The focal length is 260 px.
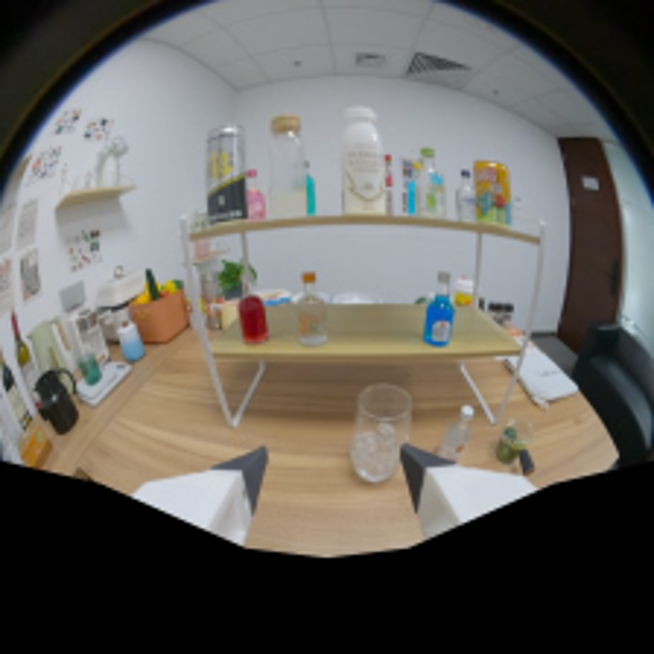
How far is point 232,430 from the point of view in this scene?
1.325 feet

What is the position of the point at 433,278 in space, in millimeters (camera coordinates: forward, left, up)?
(2064, -927, 437)

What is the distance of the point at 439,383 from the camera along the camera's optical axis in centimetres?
50.1

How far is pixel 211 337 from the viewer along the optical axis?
75.9cm

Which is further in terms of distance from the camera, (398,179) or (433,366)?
(398,179)

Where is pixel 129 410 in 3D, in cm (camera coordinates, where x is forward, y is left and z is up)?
(42.0, 44.3, -18.3)

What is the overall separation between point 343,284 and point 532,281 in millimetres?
1990

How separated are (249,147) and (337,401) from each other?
7.280 ft

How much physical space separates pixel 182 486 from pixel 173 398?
0.503m

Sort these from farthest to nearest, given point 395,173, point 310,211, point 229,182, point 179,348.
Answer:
point 395,173 > point 179,348 > point 310,211 > point 229,182

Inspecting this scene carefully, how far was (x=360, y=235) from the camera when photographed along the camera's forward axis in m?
1.974

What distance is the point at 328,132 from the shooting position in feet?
5.344

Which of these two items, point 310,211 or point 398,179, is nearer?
point 310,211

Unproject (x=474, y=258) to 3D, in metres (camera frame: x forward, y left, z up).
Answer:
(1.941, -1.312, 0.629)

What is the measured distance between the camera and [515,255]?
73.60 inches

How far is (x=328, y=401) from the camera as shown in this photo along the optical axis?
0.478m

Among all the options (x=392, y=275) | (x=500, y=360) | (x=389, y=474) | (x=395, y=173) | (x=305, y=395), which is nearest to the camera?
(x=389, y=474)

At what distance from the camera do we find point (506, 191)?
228 mm

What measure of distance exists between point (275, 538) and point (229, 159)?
473mm

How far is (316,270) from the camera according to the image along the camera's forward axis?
2.130 m

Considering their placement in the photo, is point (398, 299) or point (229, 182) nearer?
point (229, 182)

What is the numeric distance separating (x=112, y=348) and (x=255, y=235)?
161.9 cm

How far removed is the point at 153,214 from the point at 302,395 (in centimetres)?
120.7
